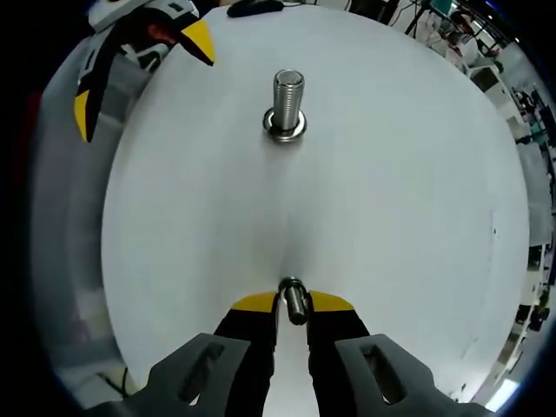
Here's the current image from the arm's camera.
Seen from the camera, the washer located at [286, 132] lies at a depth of 13.7cm.
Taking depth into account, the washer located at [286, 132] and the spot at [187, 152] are 9.3cm apart.
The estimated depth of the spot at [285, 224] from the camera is 14.5cm.
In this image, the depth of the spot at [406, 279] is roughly 14.3cm.
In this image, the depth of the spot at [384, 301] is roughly 14.0cm.
